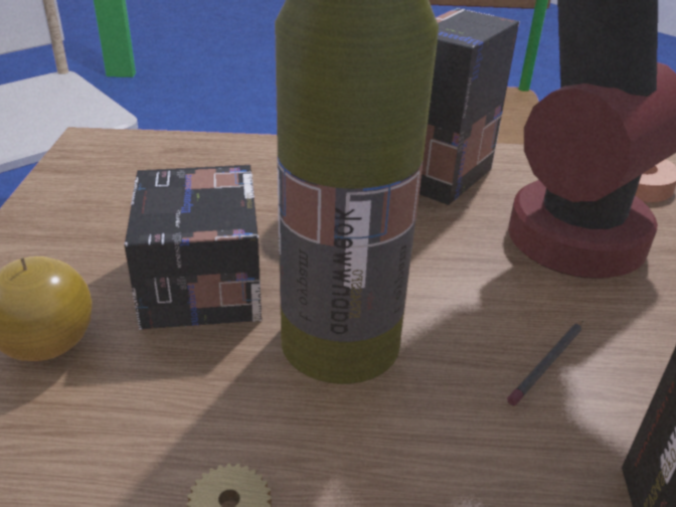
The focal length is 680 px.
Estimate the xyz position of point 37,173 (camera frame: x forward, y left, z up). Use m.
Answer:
(0.690, 0.311, 0.083)

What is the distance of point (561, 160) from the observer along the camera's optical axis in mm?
543

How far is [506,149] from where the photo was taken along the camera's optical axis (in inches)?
30.04

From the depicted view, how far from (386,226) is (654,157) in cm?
25.5

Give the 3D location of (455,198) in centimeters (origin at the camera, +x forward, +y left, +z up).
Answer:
(67.0, -11.3, 5.3)

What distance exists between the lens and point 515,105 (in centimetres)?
167.9

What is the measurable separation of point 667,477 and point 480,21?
425 millimetres

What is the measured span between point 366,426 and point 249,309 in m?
0.129

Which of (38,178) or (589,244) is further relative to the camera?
(38,178)

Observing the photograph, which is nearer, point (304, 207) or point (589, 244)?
point (304, 207)

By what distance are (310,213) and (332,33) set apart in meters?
0.105

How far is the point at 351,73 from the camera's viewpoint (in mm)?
340

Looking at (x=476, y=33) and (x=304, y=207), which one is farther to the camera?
(x=476, y=33)

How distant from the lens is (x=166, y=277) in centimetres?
48.0

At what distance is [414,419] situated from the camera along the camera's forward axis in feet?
1.465

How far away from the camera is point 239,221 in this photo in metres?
0.487

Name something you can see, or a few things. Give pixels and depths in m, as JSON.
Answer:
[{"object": "pencil", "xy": [544, 364], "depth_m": 0.483}, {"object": "box", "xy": [193, 246], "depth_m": 0.469}]

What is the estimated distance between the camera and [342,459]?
0.419 metres
